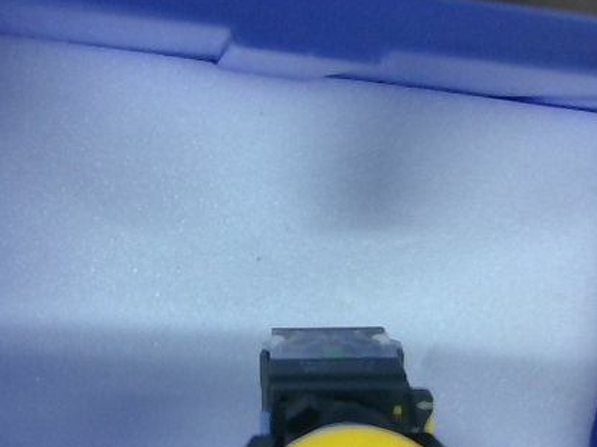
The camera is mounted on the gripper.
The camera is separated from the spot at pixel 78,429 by 253 millimetres.
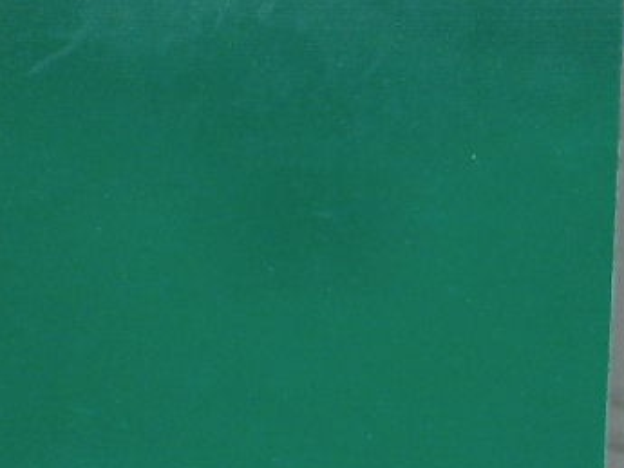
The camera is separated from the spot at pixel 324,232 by 187 millimetres.
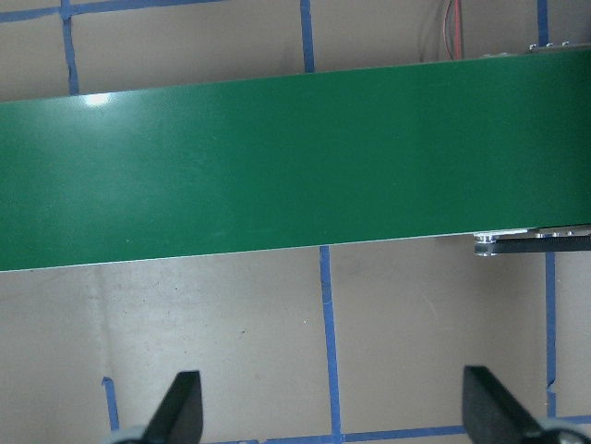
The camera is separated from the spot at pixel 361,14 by 428 millimetres.
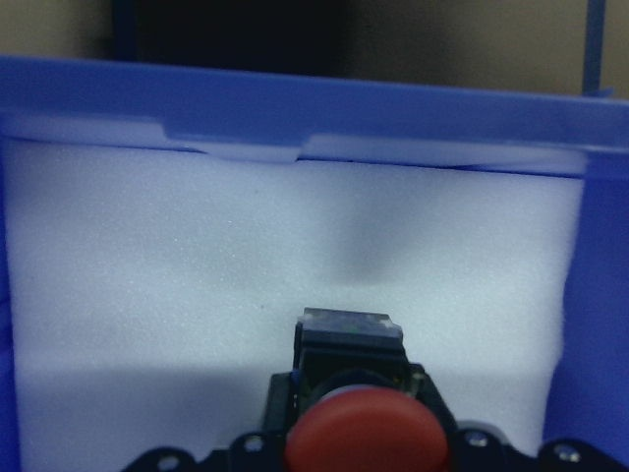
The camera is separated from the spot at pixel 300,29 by 224 millimetres.
